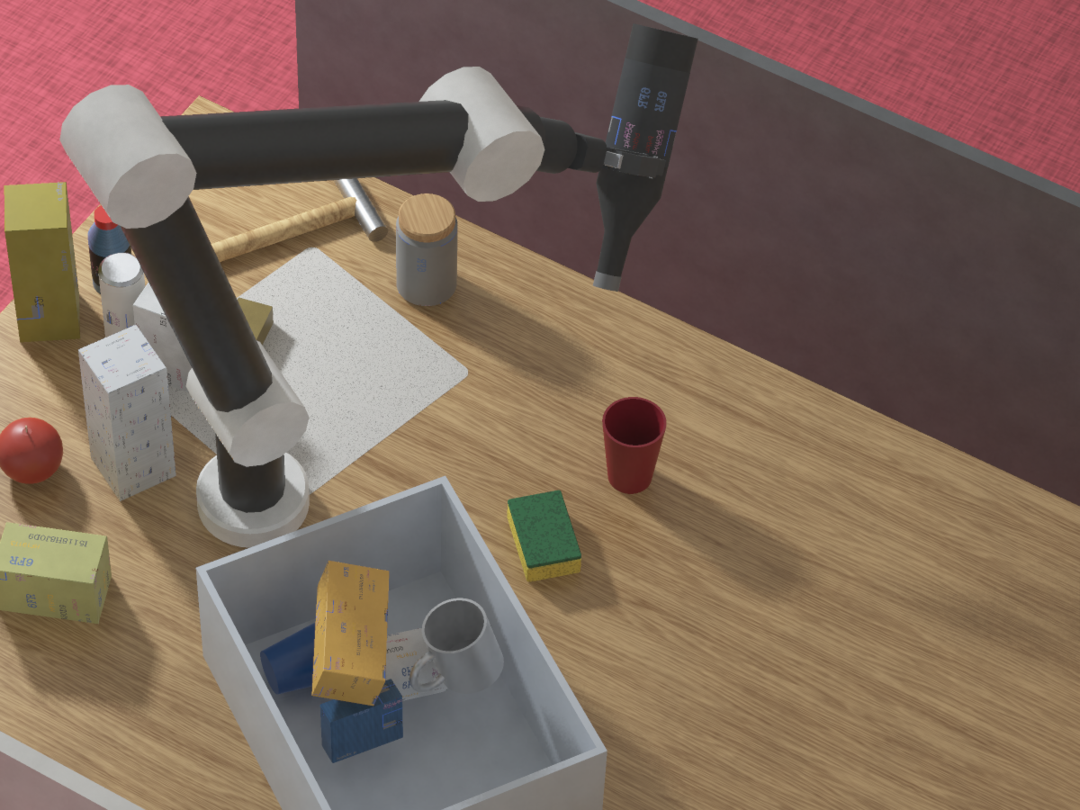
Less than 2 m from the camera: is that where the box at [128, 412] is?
No.

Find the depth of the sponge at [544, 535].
Around 3.97 m.

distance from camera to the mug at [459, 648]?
Around 3.79 m.

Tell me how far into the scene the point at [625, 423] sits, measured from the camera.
Approximately 4.04 m.

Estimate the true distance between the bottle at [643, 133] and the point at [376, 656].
Best guess: 0.68 m.

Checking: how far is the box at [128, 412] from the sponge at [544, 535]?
Estimated: 0.50 m.

